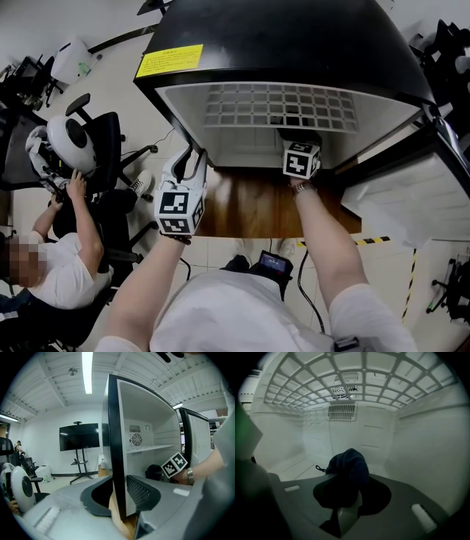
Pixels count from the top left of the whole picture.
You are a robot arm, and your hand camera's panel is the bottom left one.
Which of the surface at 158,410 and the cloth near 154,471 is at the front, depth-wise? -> surface at 158,410
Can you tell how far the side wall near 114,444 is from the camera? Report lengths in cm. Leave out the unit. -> 9.6
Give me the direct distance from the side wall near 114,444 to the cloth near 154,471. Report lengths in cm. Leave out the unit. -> 32.8
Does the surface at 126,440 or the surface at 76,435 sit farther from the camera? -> surface at 76,435
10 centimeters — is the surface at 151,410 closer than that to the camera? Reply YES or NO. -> NO
